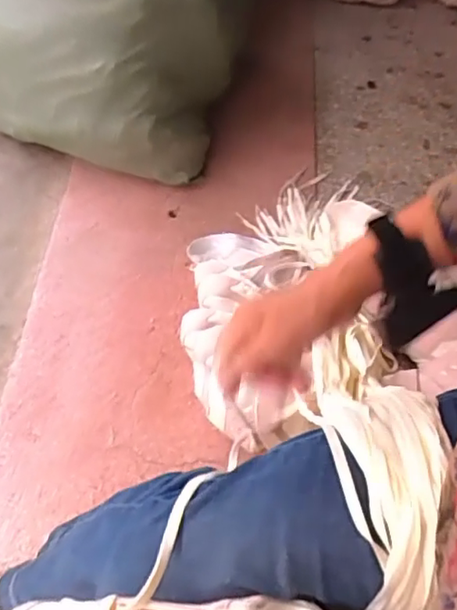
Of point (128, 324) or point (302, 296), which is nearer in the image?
point (302, 296)

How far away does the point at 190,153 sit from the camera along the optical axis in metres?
1.131

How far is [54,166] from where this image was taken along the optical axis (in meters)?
1.240

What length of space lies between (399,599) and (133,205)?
91.4 cm

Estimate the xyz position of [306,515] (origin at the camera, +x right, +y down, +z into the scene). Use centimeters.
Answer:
(5.8, 15.2, 42.6)

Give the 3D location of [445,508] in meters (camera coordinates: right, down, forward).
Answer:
(0.148, 0.137, 0.388)

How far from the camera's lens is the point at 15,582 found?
0.640m

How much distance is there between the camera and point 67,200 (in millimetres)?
1177

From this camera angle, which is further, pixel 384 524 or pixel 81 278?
pixel 81 278

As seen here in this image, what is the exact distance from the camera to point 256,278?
893 millimetres

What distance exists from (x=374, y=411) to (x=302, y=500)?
0.095m

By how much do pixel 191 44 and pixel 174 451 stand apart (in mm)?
738

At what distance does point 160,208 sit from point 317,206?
0.320 metres

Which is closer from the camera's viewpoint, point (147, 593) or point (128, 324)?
point (147, 593)

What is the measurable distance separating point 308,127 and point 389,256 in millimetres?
1009

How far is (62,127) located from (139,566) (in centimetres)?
84.3

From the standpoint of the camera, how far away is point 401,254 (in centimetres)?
41.0

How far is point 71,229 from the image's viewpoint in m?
1.144

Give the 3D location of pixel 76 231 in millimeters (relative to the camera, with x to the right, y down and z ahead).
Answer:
(-291, -146, 1142)

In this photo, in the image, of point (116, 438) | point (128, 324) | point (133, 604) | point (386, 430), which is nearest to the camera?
point (133, 604)

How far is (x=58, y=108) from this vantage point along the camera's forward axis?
3.375 feet

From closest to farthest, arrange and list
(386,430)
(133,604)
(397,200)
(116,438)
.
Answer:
1. (133,604)
2. (386,430)
3. (116,438)
4. (397,200)

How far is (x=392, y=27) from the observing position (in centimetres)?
152.0
